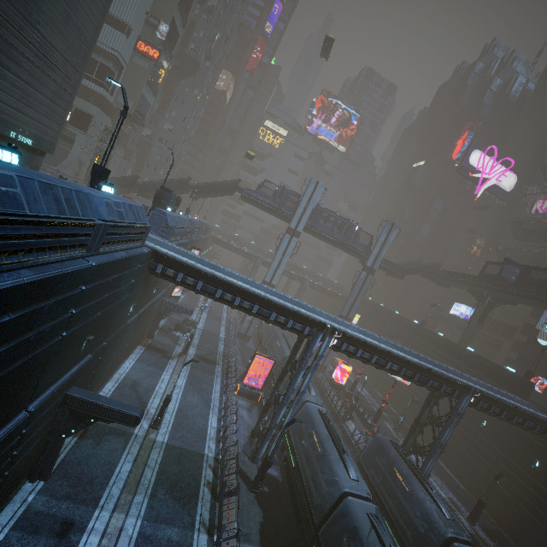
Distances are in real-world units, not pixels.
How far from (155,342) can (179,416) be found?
37.6 feet

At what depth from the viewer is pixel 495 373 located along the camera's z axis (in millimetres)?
33656

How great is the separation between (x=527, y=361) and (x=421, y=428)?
29140 mm

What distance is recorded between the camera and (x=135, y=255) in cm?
1380

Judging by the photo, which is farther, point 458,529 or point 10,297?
point 458,529

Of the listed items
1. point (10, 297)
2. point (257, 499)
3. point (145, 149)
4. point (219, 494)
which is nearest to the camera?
point (10, 297)

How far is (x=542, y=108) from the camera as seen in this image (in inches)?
2406

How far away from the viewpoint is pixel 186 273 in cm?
1812

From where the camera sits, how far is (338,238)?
43.8 m

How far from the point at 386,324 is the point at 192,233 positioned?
138 feet

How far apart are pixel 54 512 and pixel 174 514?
220 inches

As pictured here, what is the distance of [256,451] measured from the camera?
20.9 m

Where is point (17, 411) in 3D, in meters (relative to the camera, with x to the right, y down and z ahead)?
(-8.83, 4.76, 9.43)

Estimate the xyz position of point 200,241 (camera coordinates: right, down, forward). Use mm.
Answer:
(-11355, -4980, 42500)

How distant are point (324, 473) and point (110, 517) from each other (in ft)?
39.2

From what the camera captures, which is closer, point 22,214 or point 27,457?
point 22,214

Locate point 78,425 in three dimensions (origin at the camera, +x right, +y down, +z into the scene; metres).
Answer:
(-9.44, 7.33, 13.22)

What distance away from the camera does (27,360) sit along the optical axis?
8.14 meters

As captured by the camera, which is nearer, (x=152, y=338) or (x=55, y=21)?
(x=55, y=21)

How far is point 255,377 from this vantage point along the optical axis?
110 ft

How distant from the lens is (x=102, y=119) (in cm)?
3944

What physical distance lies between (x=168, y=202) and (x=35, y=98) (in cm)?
1156

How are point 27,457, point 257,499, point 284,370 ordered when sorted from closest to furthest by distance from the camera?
point 27,457 < point 257,499 < point 284,370
